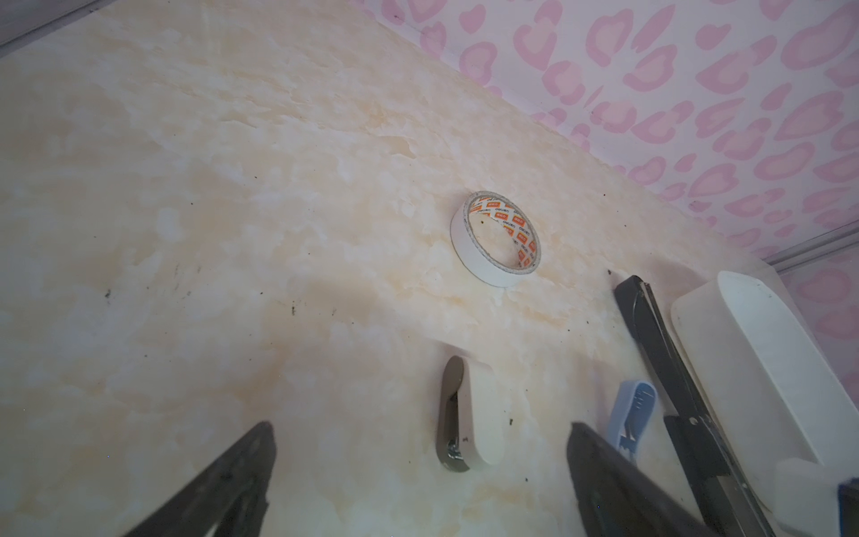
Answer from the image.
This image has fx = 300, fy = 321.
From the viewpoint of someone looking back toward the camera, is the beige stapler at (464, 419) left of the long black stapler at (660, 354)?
No.
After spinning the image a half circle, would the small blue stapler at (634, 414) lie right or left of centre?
Left.
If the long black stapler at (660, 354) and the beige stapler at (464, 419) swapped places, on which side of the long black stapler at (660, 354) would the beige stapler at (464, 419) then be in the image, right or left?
Right.
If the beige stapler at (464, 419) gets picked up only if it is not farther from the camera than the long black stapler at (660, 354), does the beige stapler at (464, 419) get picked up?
Yes.
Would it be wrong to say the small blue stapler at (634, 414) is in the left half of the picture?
Yes.
